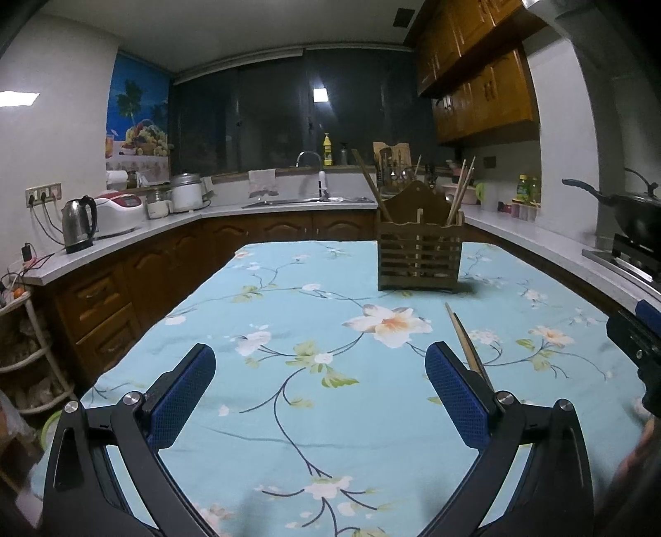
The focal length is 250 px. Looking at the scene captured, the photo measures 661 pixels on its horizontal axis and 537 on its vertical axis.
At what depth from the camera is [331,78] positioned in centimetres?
173.8

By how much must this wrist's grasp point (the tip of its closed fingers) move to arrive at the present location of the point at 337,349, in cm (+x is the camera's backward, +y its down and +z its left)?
(-14.4, 5.2, -2.2)

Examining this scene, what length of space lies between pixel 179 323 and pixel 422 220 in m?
0.40

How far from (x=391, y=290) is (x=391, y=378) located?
0.21 meters

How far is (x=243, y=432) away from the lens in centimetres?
16.7

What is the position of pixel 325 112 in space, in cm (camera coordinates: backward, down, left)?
(-183.7, -132.7, -6.4)

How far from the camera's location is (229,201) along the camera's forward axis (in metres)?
1.97

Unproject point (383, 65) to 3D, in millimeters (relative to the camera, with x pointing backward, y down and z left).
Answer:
(-1648, -1809, -576)

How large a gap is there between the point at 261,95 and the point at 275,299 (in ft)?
7.17

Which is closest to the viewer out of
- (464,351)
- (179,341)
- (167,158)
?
(464,351)

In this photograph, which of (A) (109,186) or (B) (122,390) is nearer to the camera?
(B) (122,390)

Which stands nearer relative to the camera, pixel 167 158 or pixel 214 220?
pixel 214 220

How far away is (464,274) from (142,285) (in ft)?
3.95

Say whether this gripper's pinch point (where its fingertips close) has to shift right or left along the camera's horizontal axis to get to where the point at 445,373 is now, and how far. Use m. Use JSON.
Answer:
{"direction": "right", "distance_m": 0.051}

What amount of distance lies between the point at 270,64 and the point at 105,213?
189.9 centimetres

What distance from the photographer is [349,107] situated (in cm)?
180.6

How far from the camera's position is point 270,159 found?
198.3cm

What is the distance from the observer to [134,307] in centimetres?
89.2

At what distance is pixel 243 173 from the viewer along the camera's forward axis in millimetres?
1913

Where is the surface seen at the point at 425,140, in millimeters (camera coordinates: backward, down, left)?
(-1803, -1102, -904)

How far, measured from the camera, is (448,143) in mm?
1582

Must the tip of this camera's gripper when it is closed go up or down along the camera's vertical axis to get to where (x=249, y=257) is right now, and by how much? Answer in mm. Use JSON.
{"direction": "up", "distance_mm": 69}

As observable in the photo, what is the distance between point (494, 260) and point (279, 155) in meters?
1.88

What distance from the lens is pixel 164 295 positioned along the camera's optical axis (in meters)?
1.12

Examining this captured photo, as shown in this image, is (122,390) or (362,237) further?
(362,237)

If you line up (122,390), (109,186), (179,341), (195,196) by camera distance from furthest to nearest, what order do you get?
(195,196)
(109,186)
(179,341)
(122,390)

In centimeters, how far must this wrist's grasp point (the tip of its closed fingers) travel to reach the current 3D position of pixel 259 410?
11.6
